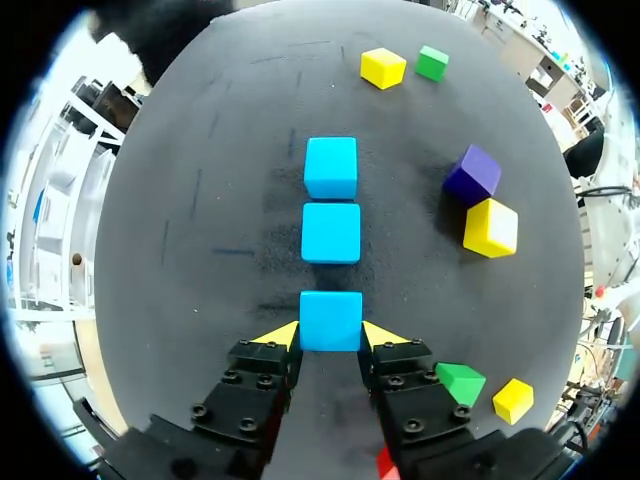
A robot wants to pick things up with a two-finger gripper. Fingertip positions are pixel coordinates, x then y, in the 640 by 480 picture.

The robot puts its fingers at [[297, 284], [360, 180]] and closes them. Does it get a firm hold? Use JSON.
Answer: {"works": false, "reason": "blocked"}

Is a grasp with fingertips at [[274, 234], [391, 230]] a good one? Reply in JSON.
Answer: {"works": true}

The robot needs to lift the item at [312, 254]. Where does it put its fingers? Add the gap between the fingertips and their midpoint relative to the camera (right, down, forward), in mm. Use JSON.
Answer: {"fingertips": [[291, 239], [374, 239]], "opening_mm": 52, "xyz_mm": [2, -3, 130]}

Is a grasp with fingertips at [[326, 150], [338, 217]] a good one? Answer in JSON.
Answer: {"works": false, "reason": "blocked"}

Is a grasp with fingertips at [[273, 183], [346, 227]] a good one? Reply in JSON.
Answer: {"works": false, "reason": "slips"}

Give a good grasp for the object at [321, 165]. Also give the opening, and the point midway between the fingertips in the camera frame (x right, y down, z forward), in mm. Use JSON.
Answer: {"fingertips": [[294, 175], [370, 175]], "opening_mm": 52, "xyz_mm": [2, -47, 137]}

